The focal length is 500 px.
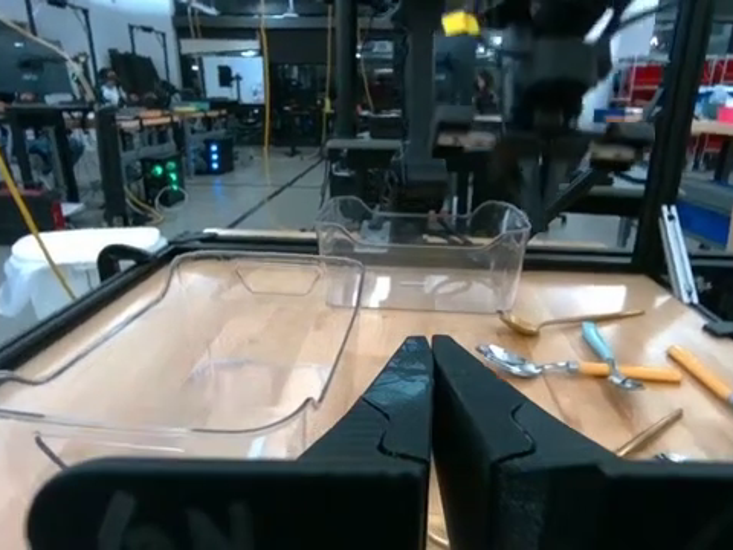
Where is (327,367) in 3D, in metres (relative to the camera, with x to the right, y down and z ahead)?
(-0.037, 0.088, 0.471)

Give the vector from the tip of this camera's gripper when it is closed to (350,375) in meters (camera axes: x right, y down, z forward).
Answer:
(-0.027, 0.072, 0.349)

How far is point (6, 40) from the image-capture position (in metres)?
4.121

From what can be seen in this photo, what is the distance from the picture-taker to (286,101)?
4.660 m

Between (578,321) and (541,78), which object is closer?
(541,78)

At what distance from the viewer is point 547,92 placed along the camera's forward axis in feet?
1.299

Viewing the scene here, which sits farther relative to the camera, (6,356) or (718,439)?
(6,356)

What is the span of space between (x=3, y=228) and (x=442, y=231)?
4.499 metres

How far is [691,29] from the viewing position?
63.9cm

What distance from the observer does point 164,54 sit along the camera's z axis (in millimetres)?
4822

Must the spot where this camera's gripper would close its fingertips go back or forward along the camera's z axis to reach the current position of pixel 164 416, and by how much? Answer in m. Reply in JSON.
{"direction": "forward", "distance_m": 0.286}

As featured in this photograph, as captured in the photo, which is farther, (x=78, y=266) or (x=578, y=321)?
(x=78, y=266)

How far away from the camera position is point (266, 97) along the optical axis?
457.7cm

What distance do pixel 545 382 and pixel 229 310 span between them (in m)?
0.364

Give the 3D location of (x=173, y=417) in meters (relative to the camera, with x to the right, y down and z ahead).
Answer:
(-0.153, 0.114, 0.395)

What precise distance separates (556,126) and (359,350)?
0.277 m

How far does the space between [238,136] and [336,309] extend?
4.723 metres

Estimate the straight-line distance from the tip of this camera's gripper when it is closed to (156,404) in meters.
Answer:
0.365

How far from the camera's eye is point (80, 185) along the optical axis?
4.765m

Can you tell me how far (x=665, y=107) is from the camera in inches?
26.97

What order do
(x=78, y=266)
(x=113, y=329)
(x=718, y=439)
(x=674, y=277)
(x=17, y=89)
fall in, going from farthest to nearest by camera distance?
(x=17, y=89) > (x=78, y=266) > (x=674, y=277) > (x=113, y=329) > (x=718, y=439)

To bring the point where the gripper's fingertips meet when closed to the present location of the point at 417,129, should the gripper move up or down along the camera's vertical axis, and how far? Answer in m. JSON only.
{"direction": "up", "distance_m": 0.221}

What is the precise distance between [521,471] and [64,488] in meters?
0.044

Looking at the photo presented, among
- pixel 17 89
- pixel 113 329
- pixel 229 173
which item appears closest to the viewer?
pixel 113 329

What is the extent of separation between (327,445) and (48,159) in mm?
5350

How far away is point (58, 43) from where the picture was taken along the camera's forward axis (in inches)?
171.14

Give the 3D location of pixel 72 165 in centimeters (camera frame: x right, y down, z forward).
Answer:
(-264.0, -98.0, 448.7)
